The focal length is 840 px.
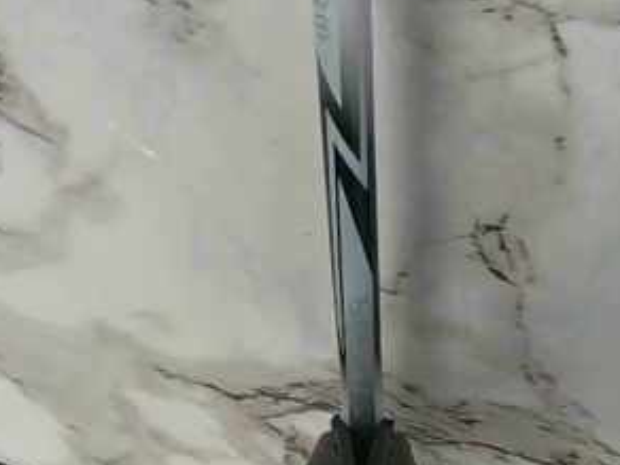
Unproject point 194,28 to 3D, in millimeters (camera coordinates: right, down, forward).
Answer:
(-17, -30, 130)

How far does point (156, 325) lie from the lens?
6.69 inches

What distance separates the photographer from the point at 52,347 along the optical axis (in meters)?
0.185

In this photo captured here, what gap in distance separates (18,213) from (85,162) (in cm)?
2.2

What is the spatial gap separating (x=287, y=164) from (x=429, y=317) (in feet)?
0.119

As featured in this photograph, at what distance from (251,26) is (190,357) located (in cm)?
7.3

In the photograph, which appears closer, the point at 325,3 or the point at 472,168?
the point at 325,3

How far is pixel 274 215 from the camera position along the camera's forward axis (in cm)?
14.5

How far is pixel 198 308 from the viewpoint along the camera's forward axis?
0.163 m

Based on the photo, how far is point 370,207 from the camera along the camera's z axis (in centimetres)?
11.8

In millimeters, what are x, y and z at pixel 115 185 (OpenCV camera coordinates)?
(-34, -8, 153)

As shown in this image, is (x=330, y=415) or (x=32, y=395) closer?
(x=330, y=415)

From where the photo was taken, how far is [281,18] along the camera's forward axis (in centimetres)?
12.5

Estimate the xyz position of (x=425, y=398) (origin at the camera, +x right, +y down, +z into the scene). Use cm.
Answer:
(2.2, 3.2, 15.7)

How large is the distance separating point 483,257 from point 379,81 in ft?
0.109

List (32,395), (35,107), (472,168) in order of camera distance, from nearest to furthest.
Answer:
(472,168) < (35,107) < (32,395)

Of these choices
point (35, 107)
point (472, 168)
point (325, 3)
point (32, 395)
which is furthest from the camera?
point (32, 395)

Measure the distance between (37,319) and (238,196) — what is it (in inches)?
2.46

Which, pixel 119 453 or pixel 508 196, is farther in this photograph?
pixel 119 453

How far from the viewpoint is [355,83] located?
110 millimetres

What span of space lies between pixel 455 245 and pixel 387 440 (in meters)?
0.034

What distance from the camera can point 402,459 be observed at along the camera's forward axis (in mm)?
124

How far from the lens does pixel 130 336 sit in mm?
174
